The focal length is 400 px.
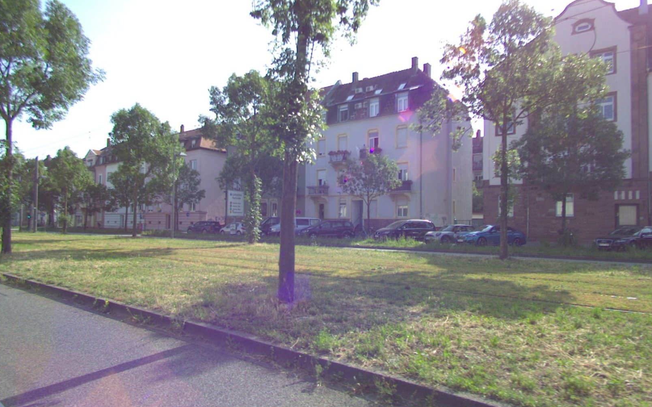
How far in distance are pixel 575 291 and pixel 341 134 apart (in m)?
37.5

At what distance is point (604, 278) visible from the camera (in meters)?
10.3

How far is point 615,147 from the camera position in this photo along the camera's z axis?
21.4m

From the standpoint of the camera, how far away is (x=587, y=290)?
795 centimetres

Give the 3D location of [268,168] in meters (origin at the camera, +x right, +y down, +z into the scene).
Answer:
(-5.31, -3.10, 37.00)

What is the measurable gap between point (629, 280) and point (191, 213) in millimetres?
57603

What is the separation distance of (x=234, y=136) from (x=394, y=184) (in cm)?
1259

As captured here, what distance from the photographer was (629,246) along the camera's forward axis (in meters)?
19.8

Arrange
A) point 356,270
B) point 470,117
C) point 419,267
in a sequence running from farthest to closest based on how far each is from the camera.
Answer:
point 470,117
point 419,267
point 356,270

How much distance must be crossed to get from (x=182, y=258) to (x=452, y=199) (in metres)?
34.4

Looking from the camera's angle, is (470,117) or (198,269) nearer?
(198,269)

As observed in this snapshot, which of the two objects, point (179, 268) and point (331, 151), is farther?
point (331, 151)

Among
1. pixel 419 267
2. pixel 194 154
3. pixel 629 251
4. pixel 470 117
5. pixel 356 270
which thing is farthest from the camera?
pixel 194 154

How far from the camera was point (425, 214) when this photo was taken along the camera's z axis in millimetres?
38312

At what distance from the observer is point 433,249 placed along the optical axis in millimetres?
24038

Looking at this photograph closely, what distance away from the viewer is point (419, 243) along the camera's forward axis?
2553 cm

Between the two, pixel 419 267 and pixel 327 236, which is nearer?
pixel 419 267

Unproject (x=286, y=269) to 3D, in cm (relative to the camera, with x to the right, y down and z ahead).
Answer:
(-112, 178, 1119)

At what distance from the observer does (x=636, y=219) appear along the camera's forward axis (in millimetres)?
30732

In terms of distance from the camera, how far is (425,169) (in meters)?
38.5

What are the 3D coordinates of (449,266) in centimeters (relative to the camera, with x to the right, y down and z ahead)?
(382, 188, 1255)

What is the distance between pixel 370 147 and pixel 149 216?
141ft

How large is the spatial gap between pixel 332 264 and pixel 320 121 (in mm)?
7666
